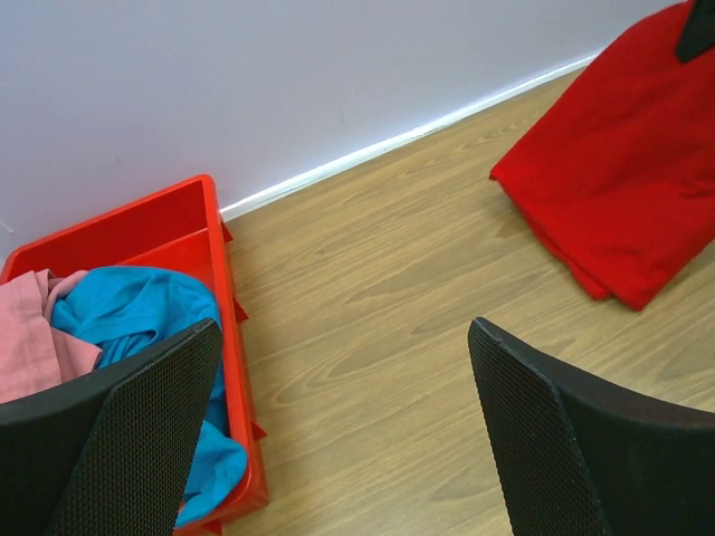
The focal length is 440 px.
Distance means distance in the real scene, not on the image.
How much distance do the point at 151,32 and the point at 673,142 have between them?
55.4 cm

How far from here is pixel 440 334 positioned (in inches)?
17.38

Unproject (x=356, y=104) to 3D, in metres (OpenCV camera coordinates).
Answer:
(-0.005, -0.244, 0.630)

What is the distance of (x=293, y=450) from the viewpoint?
40.0cm

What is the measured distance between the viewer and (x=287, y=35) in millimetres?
539

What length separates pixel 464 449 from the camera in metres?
0.366

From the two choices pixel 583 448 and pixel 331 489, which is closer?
pixel 583 448

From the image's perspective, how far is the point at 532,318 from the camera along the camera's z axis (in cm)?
42.8

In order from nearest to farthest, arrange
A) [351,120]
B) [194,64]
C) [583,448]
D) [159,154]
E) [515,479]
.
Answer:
[583,448]
[515,479]
[194,64]
[159,154]
[351,120]

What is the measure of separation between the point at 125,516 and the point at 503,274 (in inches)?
17.06

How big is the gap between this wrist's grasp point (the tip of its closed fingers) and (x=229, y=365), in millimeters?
262

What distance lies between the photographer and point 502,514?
32.9 cm

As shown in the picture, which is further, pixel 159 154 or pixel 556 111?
pixel 159 154

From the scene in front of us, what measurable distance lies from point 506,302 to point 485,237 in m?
0.094

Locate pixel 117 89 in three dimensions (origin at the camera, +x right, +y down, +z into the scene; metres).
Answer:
(-0.290, -0.219, 0.517)

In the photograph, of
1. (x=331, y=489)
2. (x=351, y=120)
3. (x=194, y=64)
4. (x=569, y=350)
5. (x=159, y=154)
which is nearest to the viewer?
(x=331, y=489)

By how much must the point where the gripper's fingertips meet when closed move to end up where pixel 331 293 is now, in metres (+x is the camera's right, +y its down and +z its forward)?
(-0.027, 0.004, 0.359)

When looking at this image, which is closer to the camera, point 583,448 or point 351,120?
point 583,448

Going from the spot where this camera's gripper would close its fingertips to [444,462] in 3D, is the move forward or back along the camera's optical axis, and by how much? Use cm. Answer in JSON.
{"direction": "forward", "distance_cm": 21.4}

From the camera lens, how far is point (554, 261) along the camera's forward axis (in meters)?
0.464

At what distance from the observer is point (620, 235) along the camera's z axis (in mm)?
424

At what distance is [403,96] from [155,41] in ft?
1.098

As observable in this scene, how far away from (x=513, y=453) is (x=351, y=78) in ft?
1.927

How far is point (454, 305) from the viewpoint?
18.09 inches

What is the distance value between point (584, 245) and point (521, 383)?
39.1cm

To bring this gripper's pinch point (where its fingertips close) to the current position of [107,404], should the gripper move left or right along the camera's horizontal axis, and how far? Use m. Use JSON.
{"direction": "left", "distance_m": 0.043}

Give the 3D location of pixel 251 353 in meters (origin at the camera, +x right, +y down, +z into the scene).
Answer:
(-0.119, 0.088, 0.481)
